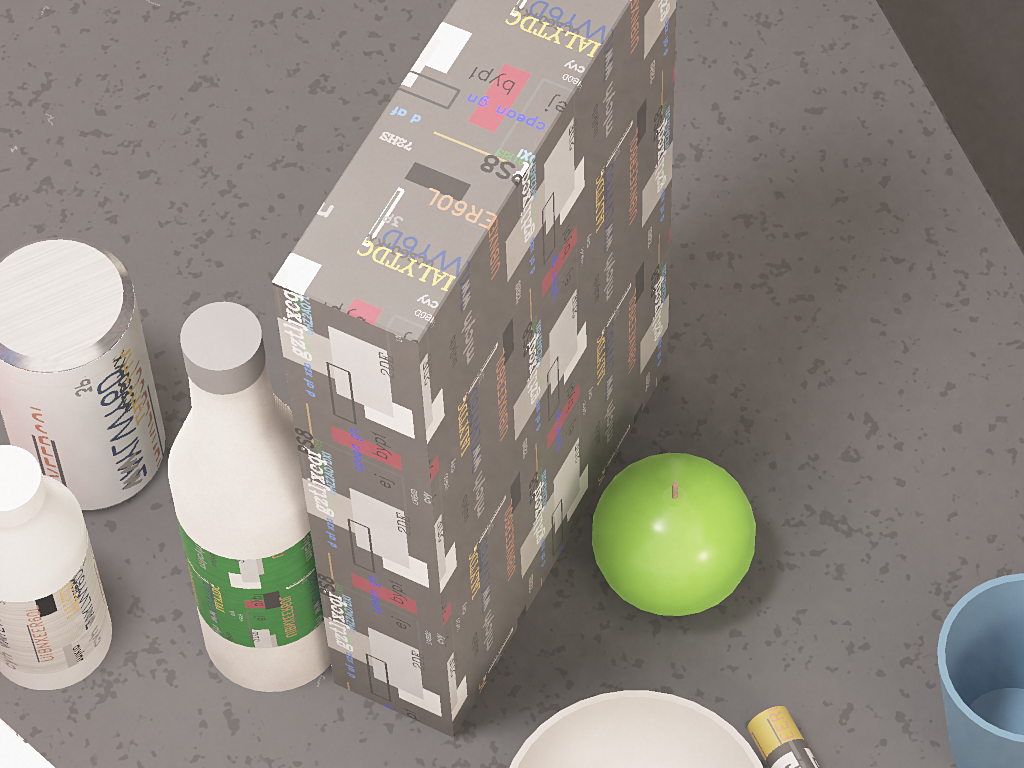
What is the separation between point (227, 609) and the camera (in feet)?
4.505

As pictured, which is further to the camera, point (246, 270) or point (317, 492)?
point (246, 270)

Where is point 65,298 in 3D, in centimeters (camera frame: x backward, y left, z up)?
(-139.1, 18.3, 3.5)

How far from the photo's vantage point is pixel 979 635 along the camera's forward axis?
4.535 feet

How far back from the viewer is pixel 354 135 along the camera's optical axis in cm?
158.2

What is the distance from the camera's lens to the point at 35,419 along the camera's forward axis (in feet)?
4.636

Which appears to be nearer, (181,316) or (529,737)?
(529,737)

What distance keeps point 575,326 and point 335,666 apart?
18.8 cm

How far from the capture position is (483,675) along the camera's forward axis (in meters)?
1.421

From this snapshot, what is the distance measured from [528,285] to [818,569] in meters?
0.264

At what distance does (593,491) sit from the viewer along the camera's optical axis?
4.833ft

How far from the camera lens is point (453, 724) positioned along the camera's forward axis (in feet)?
4.615

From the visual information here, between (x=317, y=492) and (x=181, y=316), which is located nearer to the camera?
(x=317, y=492)

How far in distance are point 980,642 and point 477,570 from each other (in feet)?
0.692

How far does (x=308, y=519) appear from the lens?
1.332m

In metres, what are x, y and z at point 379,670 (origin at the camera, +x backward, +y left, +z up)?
(-1.397, 0.054, -0.118)

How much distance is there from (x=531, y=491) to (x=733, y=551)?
0.304ft
